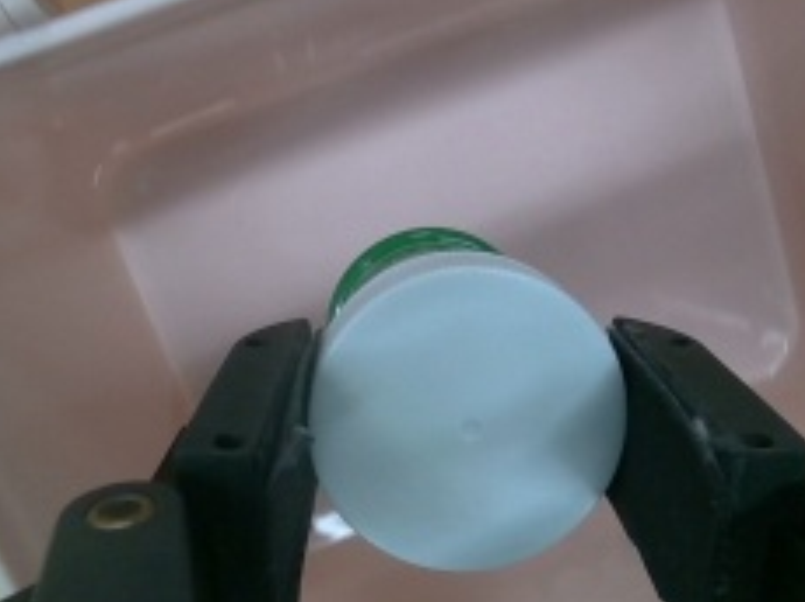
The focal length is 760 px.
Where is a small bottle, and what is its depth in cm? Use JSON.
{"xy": [467, 390], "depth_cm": 9.4}
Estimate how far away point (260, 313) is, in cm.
24.3
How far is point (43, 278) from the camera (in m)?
0.176
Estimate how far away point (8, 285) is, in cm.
15.8
